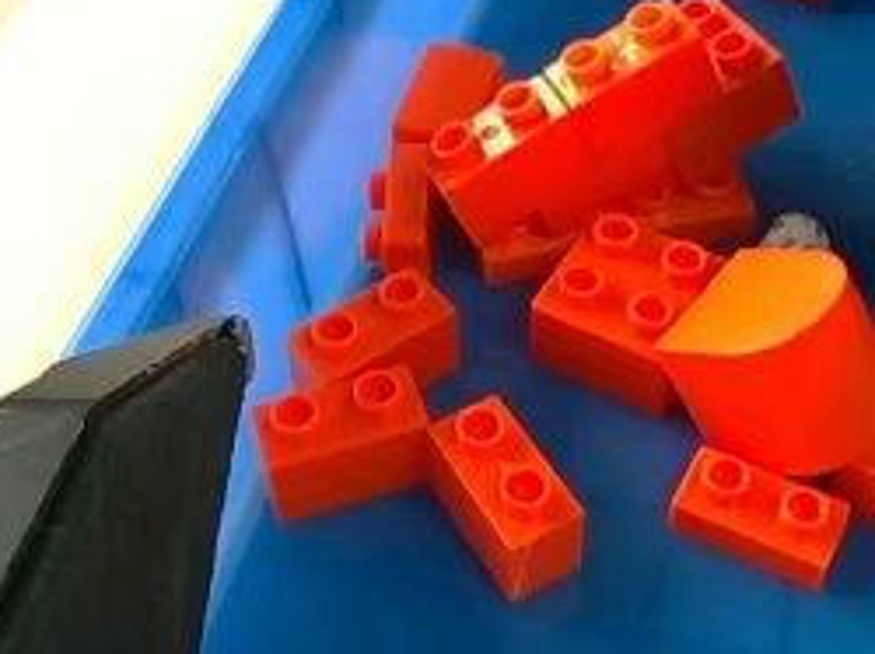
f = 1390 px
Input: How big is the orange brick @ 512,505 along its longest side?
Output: 32 mm
